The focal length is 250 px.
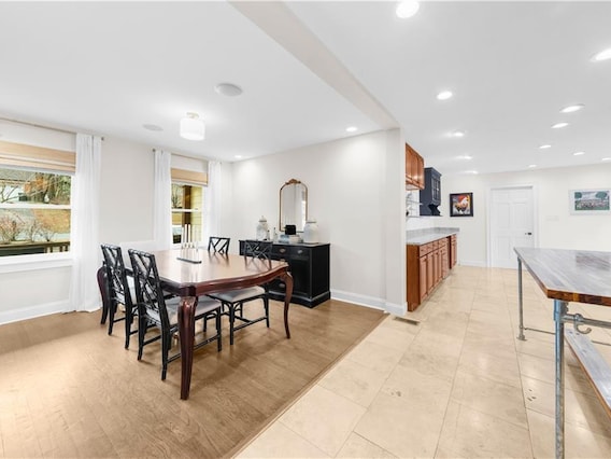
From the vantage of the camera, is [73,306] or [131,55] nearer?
[131,55]

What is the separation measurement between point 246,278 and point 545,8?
2.59 m

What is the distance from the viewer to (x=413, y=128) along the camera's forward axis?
3.32 metres

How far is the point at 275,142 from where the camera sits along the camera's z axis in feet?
13.5

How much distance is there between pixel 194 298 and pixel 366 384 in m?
1.41

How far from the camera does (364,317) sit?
317 cm

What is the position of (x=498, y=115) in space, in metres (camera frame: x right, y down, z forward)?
(2.26, -1.32, 2.84)

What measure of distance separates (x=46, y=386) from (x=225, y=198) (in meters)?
3.92

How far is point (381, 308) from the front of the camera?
3.43 m

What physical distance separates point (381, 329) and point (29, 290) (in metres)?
4.40

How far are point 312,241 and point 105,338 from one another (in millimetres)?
2635

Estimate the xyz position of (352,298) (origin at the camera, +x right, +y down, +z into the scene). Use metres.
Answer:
(0.71, 1.02, 3.71)

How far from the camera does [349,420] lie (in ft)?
5.08

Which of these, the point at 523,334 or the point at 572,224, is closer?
the point at 523,334

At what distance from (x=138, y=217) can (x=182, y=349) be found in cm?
316

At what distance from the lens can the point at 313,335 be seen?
2705 mm

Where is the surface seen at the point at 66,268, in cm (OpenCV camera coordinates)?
(-326, 54, 369)

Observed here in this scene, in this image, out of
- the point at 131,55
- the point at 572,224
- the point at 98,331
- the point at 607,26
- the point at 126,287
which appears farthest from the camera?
the point at 572,224

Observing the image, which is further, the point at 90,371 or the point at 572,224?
the point at 572,224

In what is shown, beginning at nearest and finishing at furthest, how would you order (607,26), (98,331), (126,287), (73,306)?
(607,26)
(126,287)
(98,331)
(73,306)

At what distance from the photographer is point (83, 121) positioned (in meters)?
3.35

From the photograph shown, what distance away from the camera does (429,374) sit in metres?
1.97

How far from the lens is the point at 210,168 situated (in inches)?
204
